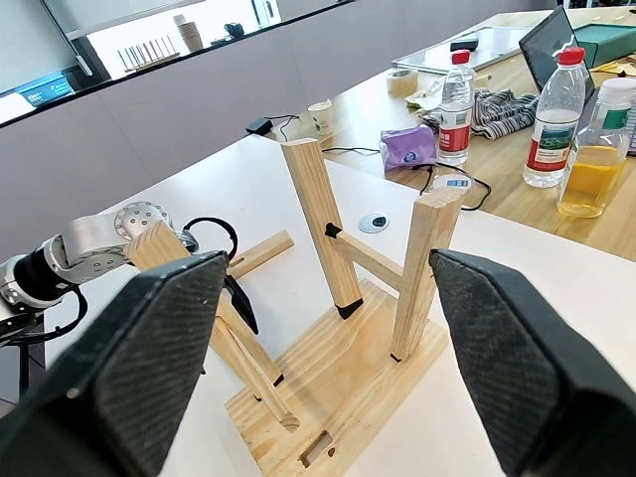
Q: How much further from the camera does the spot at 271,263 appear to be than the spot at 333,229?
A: 25.5cm
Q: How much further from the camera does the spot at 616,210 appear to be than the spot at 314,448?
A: 18.6cm
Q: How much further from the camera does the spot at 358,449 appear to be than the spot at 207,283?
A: 22.2cm
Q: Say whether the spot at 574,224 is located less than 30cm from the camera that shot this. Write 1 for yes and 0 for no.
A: 0
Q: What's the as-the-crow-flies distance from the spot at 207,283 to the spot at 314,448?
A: 28.9cm
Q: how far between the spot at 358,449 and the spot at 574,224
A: 48.1cm
